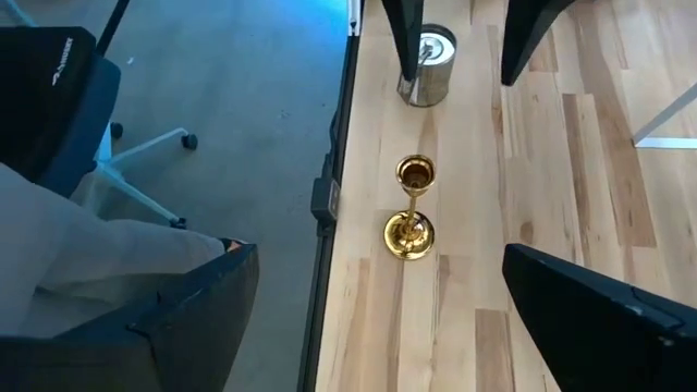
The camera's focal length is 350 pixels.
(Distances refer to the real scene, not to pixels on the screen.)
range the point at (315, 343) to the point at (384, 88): 392 mm
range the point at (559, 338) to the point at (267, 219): 1417 mm
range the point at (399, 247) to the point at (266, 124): 1296 mm
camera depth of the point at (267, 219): 1439 mm
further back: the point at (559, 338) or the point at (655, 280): The point at (655, 280)
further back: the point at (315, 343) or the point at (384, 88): The point at (384, 88)
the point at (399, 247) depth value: 462 mm
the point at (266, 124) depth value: 1606 mm
